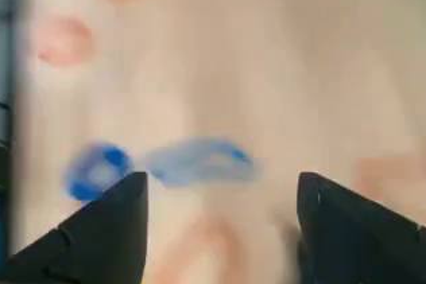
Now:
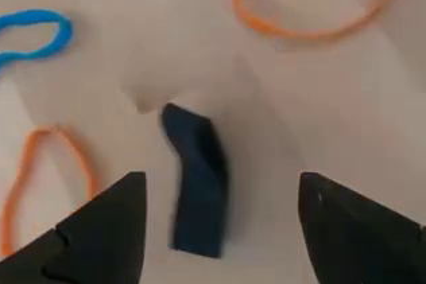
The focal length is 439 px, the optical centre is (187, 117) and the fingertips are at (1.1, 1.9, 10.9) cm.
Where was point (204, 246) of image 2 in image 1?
out of view
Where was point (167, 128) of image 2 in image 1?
[288, 241]
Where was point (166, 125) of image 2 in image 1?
[287, 239]
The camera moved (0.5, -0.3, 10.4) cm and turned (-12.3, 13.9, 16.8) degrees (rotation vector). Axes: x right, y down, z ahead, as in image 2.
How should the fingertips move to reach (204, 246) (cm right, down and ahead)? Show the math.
Same point in image 1: out of view, so can't triangulate
Estimated depth ~ 16.4 cm
Right of the camera = (x - centre x) * depth / focal length = (204 - 187) * 16.4 / 439 = 0.6 cm
Down from the camera = (y - centre y) * depth / focal length = (246 - 117) * 16.4 / 439 = 4.8 cm
Offset = (right, down, depth) - fingertips = (0.6, 4.8, 16.4) - (1.1, 1.9, 10.9) = (-0.5, 2.9, 5.5) cm
If I closed now, would that point be between the fingertips? no
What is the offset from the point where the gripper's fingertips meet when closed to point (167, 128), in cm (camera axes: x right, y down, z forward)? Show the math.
Same point in image 1: (288, 241)
Lens distortion: too large to triangulate
Estimated depth ~ 16.5 cm
Right of the camera = (x - centre x) * depth / focal length = (167 - 187) * 16.5 / 439 = -0.8 cm
Down from the camera = (y - centre y) * depth / focal length = (128 - 117) * 16.5 / 439 = 0.4 cm
Offset = (right, down, depth) - fingertips = (-0.8, 0.4, 16.5) - (1.1, 1.9, 10.9) = (-1.9, -1.5, 5.6) cm
If I closed now, would that point be between the fingertips? no
